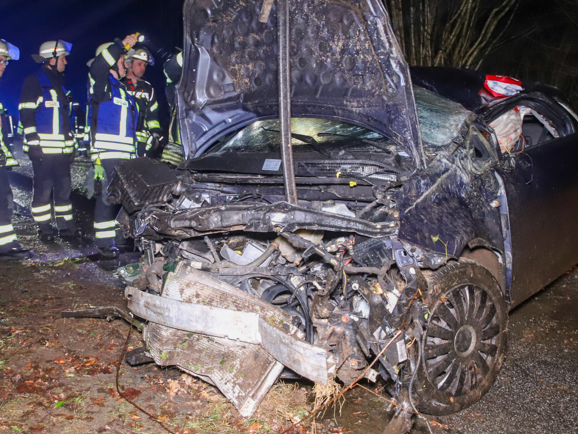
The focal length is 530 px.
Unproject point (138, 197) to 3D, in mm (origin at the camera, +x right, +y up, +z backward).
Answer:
(-1053, 137, -3614)

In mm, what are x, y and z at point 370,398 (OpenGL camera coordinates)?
(518, -1169, -3485)

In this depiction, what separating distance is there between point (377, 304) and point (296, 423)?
792 mm

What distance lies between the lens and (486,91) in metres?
4.62

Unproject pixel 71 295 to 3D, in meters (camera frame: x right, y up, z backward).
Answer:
(-2.10, -0.75, -4.96)

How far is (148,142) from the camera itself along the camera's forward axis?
6.82 metres

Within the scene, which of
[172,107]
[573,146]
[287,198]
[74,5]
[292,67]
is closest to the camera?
[287,198]

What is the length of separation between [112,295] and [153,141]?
8.38ft

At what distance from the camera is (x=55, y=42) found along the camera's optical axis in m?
6.69

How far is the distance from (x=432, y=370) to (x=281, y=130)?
5.25 ft

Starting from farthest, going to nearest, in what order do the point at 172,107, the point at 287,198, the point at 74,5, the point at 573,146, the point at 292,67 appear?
1. the point at 74,5
2. the point at 172,107
3. the point at 573,146
4. the point at 292,67
5. the point at 287,198

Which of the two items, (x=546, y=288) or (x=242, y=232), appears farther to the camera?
(x=546, y=288)

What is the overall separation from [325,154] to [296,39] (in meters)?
0.80

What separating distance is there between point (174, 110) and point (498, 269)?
14.9ft

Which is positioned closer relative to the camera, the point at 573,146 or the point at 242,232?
the point at 242,232

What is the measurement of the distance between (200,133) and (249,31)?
3.08ft

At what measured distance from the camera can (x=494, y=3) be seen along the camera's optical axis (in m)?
11.2

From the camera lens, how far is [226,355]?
3.07 m

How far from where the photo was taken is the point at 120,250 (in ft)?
20.6

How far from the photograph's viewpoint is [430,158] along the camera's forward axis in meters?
3.29

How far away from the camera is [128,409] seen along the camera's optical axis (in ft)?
10.5

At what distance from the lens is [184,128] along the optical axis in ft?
13.7

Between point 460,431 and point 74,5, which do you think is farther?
point 74,5
